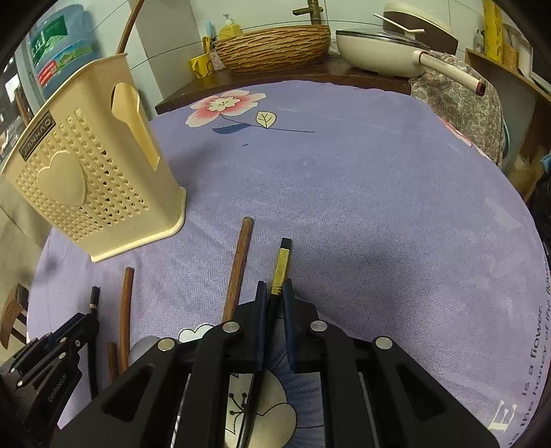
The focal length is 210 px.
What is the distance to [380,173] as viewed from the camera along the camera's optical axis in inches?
6.68

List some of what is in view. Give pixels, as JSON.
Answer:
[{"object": "long gold band", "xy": [281, 267]}]

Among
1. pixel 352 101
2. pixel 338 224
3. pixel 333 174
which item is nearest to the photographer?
pixel 338 224

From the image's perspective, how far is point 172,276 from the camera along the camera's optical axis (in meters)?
0.15

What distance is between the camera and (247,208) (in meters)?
0.17

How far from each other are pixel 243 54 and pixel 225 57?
0.08m

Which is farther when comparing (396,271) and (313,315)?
(396,271)

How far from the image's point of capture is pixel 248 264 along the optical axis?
0.14 metres

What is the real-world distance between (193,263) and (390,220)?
152mm

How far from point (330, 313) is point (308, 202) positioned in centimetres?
8.8

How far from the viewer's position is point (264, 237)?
0.507 feet

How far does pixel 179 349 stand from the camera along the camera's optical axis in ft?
0.20

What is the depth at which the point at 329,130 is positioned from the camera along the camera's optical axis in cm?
22.5

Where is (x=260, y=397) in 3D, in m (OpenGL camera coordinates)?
(-0.008, -0.093, -0.092)

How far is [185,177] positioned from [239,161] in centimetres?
6.5

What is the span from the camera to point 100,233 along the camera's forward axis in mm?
147

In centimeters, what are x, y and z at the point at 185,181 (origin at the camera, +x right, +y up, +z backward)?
(-9.8, 5.6, -21.4)

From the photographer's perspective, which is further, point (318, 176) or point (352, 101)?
point (352, 101)
